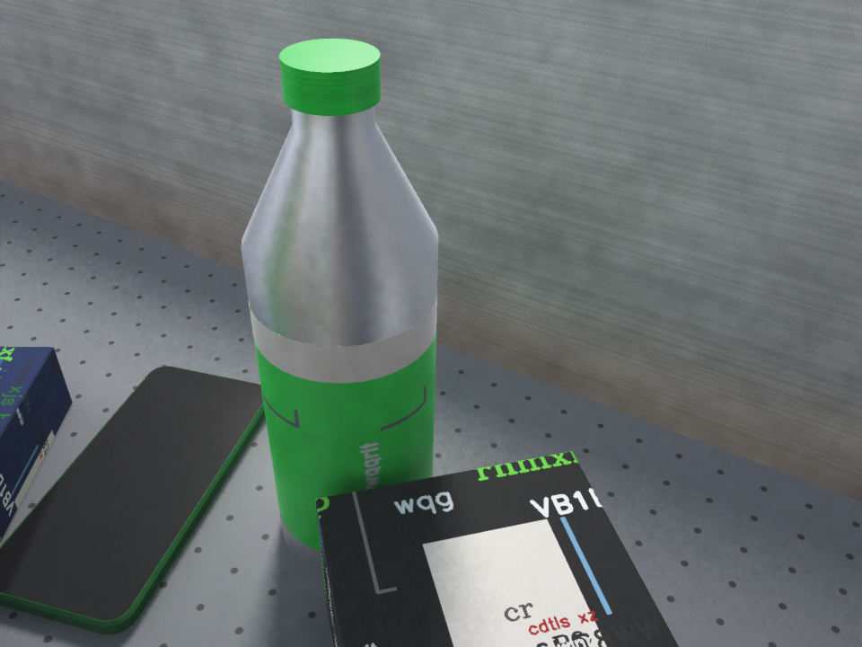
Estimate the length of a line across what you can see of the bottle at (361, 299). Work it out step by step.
True span: about 6.4 cm
Endpoints: (251, 315), (437, 289)
Span in pixels = sqrt((437 - 251)^2 + (315 - 289)^2) = 188 px
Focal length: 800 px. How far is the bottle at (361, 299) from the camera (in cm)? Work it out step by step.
Depth = focal length * true span / span in pixels = 800 * 6.4 / 188 = 27.2 cm
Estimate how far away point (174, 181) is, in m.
0.623
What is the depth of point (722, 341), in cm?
44.9
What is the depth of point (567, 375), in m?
0.521
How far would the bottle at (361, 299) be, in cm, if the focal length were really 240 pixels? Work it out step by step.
Depth = focal length * true span / span in pixels = 240 * 6.4 / 188 = 8.2 cm
